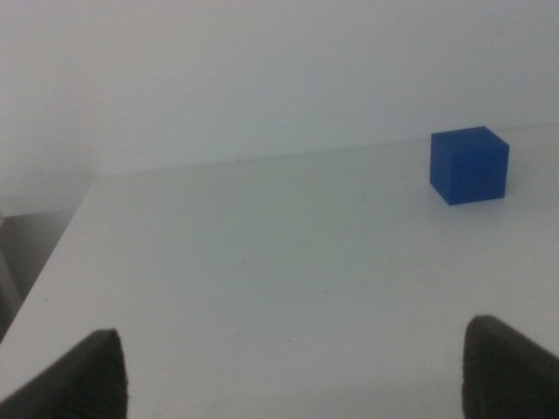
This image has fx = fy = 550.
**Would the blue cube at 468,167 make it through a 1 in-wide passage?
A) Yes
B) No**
B) No

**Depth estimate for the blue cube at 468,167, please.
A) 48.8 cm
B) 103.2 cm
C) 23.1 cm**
A) 48.8 cm

